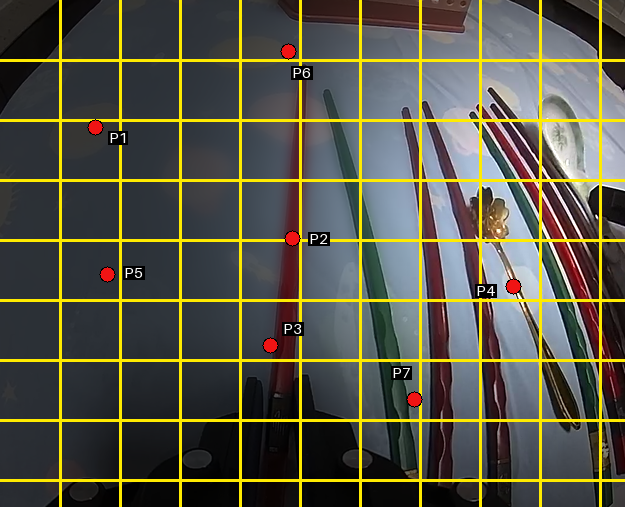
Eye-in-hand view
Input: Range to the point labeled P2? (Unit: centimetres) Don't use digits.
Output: Fifteen centimetres
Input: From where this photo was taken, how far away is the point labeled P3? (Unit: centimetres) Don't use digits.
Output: Thirteen centimetres
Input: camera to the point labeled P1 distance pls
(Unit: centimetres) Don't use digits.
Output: Eighteen centimetres
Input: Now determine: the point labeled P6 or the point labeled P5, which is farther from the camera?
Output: The point labeled P6
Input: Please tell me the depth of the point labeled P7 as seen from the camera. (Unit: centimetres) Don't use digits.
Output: Twelve centimetres
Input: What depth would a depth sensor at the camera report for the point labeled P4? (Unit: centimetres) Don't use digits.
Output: Sixteen centimetres
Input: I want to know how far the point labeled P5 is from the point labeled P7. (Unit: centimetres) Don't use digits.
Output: Thirteen centimetres
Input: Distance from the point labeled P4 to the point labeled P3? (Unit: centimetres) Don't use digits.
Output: Eleven centimetres
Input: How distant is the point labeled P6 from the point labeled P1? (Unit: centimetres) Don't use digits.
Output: Fourteen centimetres
